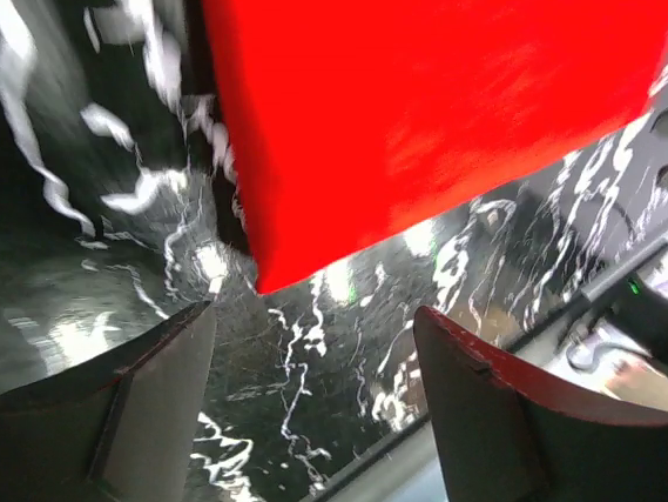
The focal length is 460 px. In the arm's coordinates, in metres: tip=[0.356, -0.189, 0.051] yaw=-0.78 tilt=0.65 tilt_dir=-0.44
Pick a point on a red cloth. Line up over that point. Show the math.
Red cloth: pixel (390, 94)
Where the gripper would land: (291, 291)
Error right in the image ≈ 0.034 m
Error up in the image ≈ 0.062 m
Image right, in the arm's axes = (cos(yaw), sin(yaw)) = (cos(-0.78), sin(-0.78)) = (0.711, -0.703)
Image up, in the arm's axes = (-sin(yaw), cos(yaw)) = (0.703, 0.711)
Move = error right * image right + error up * image up = 0.034 * (0.711, -0.703) + 0.062 * (0.703, 0.711) = (0.068, 0.020) m
Goal = tip + move = (0.356, -0.189) + (0.068, 0.020) = (0.424, -0.169) m
Length of the move = sqrt(0.068^2 + 0.020^2) = 0.071 m
Lined up before the move (within 0.02 m)? 0.071 >= 0.02, so no
